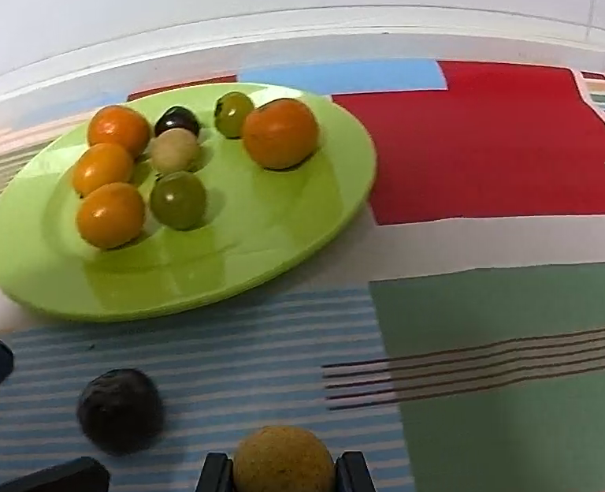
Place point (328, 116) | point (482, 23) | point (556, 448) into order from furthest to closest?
point (482, 23)
point (328, 116)
point (556, 448)

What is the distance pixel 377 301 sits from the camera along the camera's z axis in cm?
20.0

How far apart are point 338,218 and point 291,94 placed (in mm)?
138

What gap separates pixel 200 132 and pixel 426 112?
0.154m

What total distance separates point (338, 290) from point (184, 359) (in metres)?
0.070

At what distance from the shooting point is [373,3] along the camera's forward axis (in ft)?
1.151

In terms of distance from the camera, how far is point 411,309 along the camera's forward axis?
19.6 centimetres

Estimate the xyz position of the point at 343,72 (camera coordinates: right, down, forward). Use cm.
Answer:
(3.2, -13.5, 35.8)

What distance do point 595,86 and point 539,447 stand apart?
0.347 m

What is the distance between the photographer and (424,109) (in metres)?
0.328

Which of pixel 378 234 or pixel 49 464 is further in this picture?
pixel 378 234

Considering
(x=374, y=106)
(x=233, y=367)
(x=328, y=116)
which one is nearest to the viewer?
(x=233, y=367)

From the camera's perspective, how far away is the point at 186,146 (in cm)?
26.6

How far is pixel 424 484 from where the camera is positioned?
0.139m

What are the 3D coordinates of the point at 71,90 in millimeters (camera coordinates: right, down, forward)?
(-183, -134, 350)

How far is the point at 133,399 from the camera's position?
14.5 cm

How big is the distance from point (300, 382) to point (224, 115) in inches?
7.20

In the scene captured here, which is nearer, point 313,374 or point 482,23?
point 313,374

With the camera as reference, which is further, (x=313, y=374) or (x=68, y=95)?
(x=68, y=95)

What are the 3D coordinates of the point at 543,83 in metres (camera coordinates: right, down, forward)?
(0.196, -0.142, 0.352)

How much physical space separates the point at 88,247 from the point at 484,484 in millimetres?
211

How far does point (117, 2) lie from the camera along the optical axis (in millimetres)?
325

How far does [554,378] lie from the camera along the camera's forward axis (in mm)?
166
